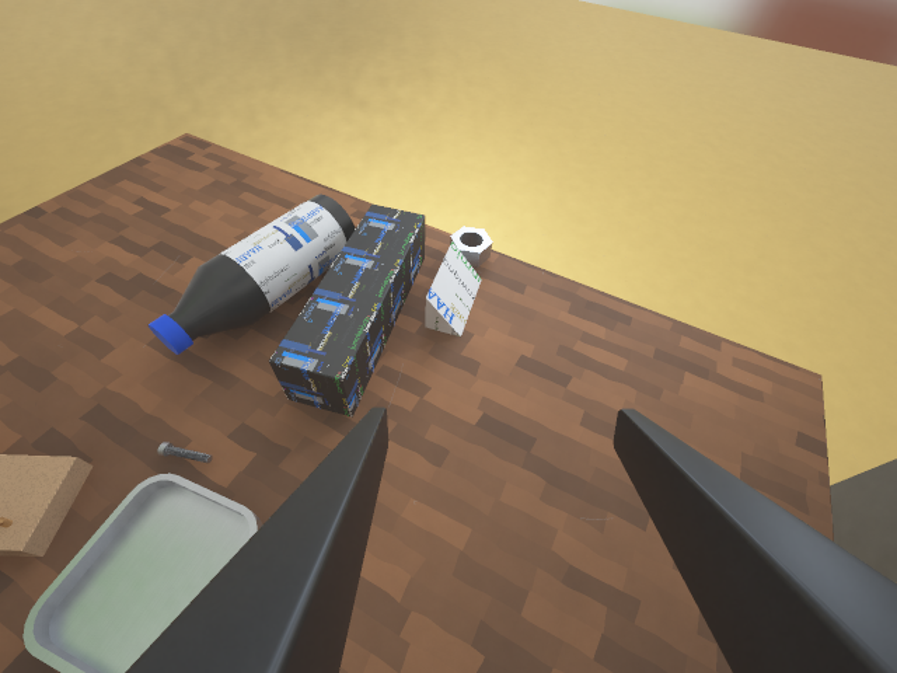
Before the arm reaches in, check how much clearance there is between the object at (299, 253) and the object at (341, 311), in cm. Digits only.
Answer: 0.8
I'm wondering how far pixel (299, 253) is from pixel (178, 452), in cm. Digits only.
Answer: 17.8
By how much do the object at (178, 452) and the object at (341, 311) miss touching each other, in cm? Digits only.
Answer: 6.3
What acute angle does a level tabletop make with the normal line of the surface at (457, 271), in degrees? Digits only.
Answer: 41
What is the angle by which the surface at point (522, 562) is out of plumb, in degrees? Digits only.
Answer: 90
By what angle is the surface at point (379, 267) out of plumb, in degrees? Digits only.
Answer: 90
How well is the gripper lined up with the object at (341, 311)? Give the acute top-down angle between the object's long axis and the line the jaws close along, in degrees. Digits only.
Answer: 76
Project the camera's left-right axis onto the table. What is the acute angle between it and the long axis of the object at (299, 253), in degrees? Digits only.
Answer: 56
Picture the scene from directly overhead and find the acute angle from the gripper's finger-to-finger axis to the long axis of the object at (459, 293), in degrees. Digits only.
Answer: 74
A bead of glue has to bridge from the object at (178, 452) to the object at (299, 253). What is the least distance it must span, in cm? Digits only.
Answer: 6.6
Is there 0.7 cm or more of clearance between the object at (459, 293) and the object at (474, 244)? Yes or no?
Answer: yes
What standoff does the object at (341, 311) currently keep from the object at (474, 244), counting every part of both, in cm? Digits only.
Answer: 2.9
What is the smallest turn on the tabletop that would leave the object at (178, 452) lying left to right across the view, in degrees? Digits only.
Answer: 11
